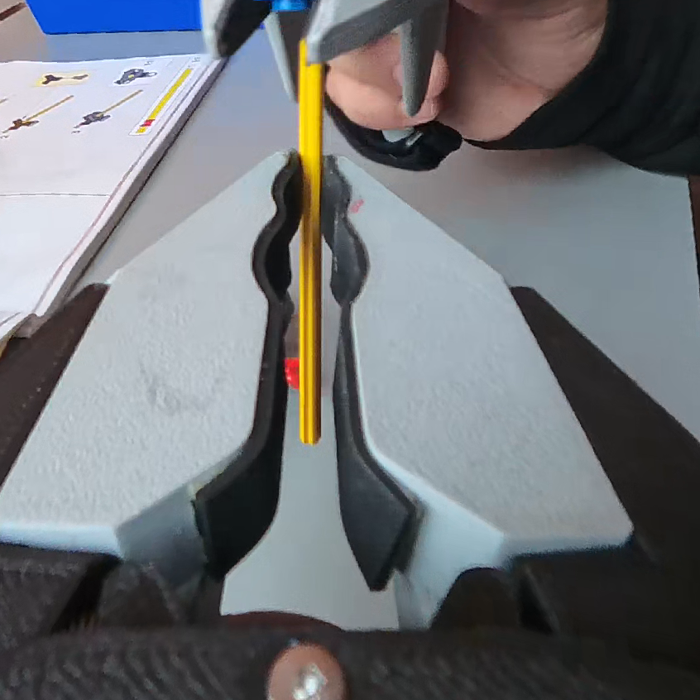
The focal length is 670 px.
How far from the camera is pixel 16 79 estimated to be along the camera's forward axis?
44.6 cm

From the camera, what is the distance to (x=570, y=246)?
0.267 metres

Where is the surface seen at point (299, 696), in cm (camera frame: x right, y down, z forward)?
(-0.4, 2.6, 5.9)

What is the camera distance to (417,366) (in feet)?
0.278

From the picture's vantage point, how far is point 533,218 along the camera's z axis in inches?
11.07

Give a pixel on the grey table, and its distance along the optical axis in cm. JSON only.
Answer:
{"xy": [552, 246], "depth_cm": 26.8}

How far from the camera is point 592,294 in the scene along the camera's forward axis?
25.0 cm

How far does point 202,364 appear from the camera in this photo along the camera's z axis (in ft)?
0.273

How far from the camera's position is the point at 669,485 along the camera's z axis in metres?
0.075

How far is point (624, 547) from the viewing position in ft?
0.229

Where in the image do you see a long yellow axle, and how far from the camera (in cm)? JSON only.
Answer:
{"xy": [309, 289], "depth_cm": 14.0}
